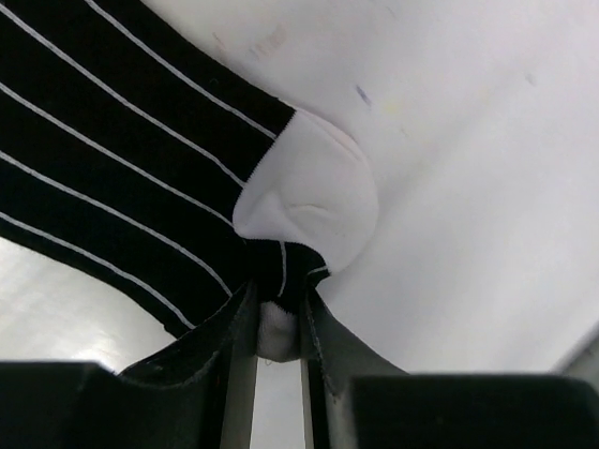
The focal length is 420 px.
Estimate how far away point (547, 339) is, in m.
0.212
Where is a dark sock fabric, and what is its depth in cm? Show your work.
Location: (110, 146)
Edges: (64, 262), (183, 39)
Apparent size = √((183 - 64)² + (262 - 39)²) = 253 px
Real size ≈ 7.8 cm
Depth = focal length × real size / apparent size = 420 × 7.8 / 253 = 12.9 cm
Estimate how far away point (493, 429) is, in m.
0.030
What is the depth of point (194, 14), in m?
0.128
